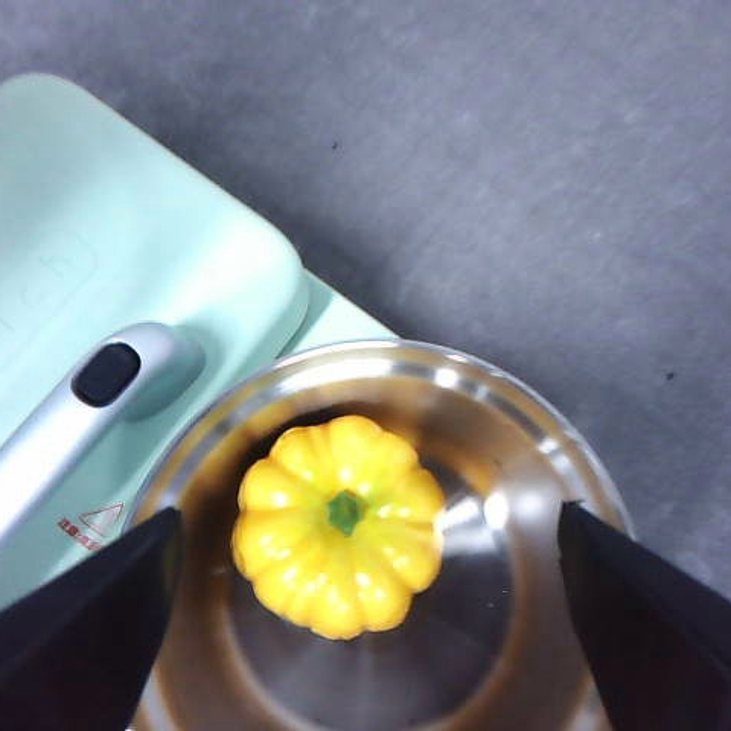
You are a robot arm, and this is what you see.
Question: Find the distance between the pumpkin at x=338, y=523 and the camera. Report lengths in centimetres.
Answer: 23.8

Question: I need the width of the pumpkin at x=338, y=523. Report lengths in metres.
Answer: 0.073

